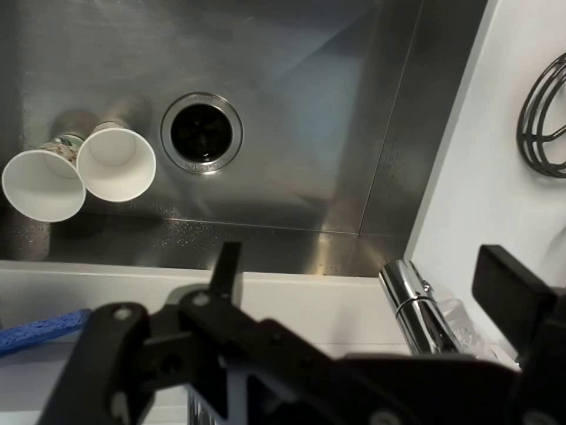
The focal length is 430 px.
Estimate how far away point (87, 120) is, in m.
0.59
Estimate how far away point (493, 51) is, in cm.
49.0
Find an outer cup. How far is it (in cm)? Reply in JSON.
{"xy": [43, 188], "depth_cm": 52.0}
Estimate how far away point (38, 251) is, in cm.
52.2
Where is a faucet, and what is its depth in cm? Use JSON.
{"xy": [428, 334], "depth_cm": 25.2}
